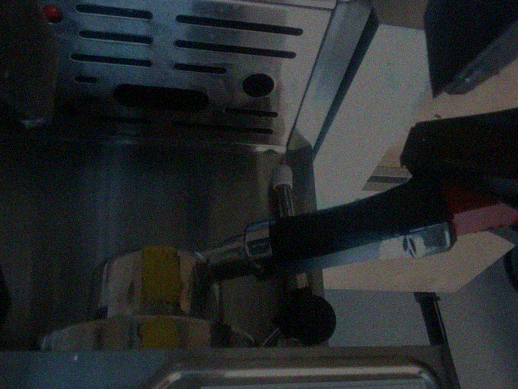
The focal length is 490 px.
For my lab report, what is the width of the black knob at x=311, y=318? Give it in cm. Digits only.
3.0
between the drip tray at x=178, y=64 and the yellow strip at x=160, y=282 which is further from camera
drip tray
